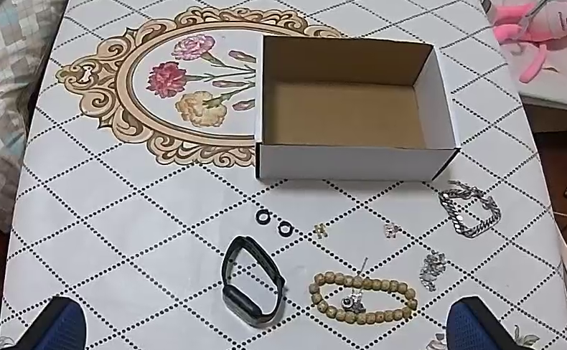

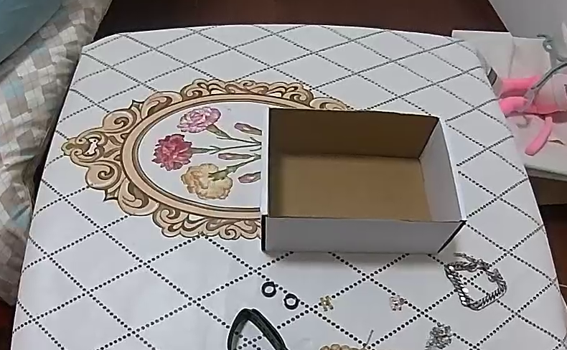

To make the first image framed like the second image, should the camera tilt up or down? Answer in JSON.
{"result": "up"}
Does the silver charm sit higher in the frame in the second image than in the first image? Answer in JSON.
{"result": "no"}
